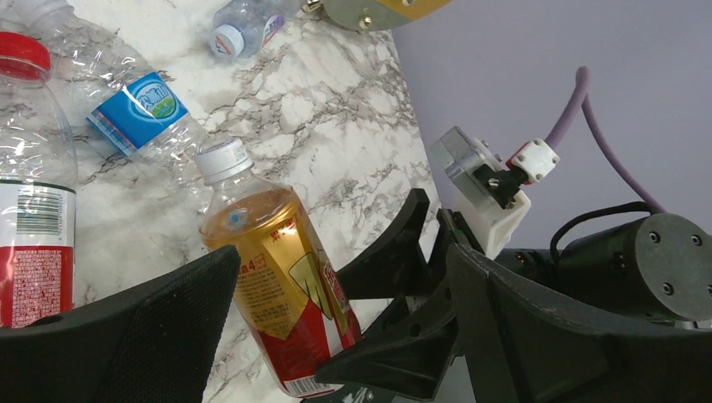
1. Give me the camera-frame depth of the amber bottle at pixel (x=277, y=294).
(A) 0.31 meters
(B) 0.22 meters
(B)
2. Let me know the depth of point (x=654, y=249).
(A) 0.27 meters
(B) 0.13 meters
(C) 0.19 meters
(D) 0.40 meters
(C)
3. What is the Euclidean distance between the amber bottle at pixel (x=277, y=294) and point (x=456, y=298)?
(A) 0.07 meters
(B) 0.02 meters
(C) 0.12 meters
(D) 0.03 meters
(C)
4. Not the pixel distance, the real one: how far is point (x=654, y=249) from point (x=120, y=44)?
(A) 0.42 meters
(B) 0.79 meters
(A)
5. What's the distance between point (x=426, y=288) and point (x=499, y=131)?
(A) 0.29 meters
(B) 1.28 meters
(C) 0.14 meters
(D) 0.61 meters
(D)
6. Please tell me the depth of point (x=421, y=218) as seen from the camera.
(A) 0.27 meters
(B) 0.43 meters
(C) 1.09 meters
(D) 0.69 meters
(A)
